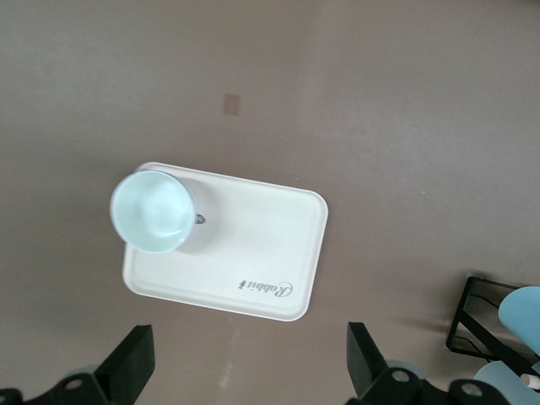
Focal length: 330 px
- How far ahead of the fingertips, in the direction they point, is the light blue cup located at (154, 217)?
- Roughly 34.3 centimetres
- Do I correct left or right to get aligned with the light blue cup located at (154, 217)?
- Left
